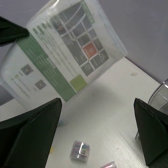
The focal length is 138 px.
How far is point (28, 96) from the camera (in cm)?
32.0
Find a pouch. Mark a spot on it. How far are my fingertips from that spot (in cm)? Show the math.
Where the fingertips would meet: at (97, 101), depth: about 14.9 cm
Pouch: at (65, 52), depth: about 34.5 cm
Ahead = object depth - fingertip depth = 34.5 - 14.9 = 19.6 cm
Right of the fingertips: about -9.0 cm
Down from the fingertips: about -10.1 cm
Distance = sqrt(ahead^2 + right^2 + down^2) = sqrt(19.6^2 + (-9.0)^2 + (-10.1)^2) = 23.8 cm
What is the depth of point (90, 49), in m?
0.382
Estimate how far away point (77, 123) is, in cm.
57.1
